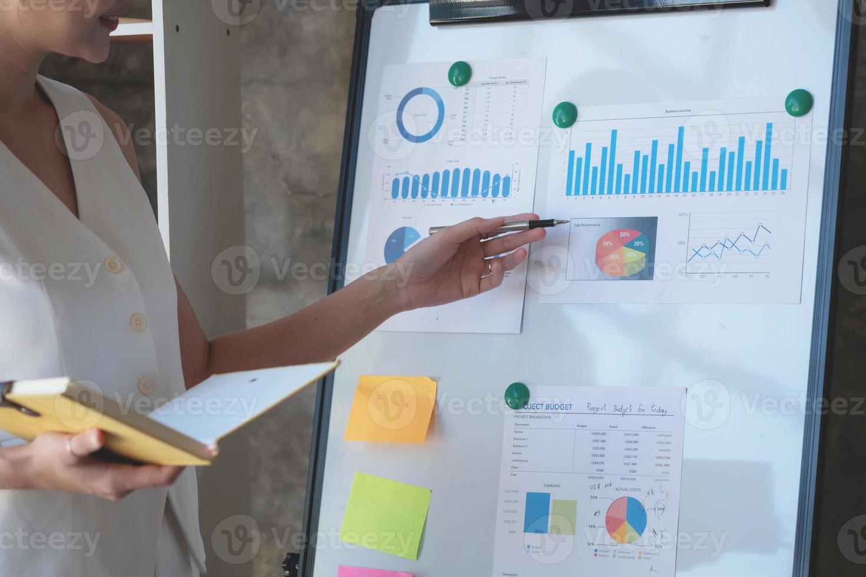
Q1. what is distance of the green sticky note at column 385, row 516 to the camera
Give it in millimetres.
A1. 1304mm

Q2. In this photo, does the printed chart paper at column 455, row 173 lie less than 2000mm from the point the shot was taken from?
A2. yep

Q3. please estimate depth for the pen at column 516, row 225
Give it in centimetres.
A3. 128.0cm

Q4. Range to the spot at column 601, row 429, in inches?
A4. 49.1in

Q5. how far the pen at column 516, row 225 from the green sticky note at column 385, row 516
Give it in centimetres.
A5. 32.4cm

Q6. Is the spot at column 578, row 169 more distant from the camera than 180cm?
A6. nope

